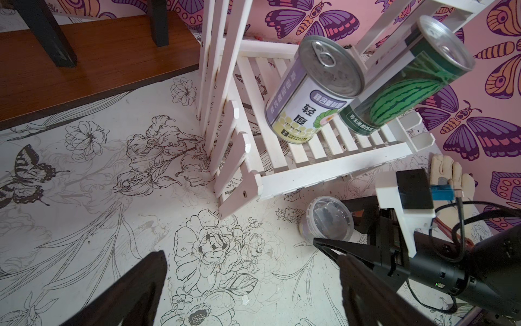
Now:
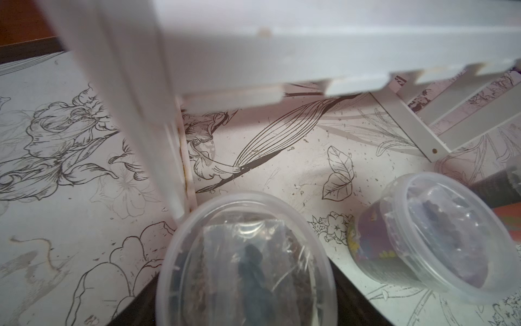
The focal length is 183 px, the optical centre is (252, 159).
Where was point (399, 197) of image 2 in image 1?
[311, 208]
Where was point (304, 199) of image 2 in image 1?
[275, 200]
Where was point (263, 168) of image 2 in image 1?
hidden
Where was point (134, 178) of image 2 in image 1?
[190, 185]
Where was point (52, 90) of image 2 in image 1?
[131, 125]
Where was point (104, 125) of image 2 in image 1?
[168, 151]
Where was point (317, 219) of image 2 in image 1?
[281, 210]
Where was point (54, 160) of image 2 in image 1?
[147, 174]
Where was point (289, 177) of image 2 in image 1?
hidden
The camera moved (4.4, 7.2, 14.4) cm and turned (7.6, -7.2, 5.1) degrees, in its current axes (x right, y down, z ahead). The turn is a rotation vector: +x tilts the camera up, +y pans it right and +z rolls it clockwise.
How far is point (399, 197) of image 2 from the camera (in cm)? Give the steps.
In image 1: (311, 208)
Lens distortion: small
Without the rotation = (311, 208) rotated by (-7.6, 7.2, -5.1) degrees = (347, 231)
Parallax in x = 347 − 399 = -52 px
Pixels from centre = 347 − 252 = 95 px
Depth = (focal length × move right − pixels from centre × move ahead) / parallax = (183 × 4.4 − 95 × 14.4) / (-52) = (805.2 − 1368) / (-52) = -562.8 / (-52) = 10.8 cm
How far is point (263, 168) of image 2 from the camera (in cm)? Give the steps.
In image 1: hidden, so can't triangulate
Depth by eye ≈ 18.1 cm
